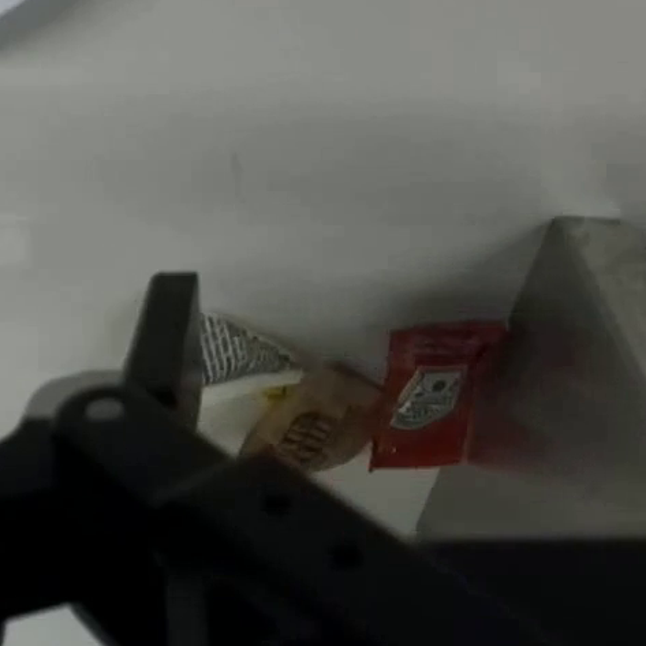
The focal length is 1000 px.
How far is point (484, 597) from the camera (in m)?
0.078
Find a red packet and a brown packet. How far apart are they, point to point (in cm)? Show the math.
Red packet: pixel (439, 353), depth ≈ 32.0 cm
Brown packet: pixel (312, 432), depth ≈ 34.0 cm
Difference in the image plane ≈ 5.0 cm
Depth difference = 34.0 - 32.0 = 2.0 cm
Straight-line distance = sqrt(difference in the image plane^2 + depth difference^2) = sqrt(5.0^2 + 2.0^2) = 5.4 cm
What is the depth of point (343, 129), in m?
0.266
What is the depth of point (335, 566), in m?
0.084
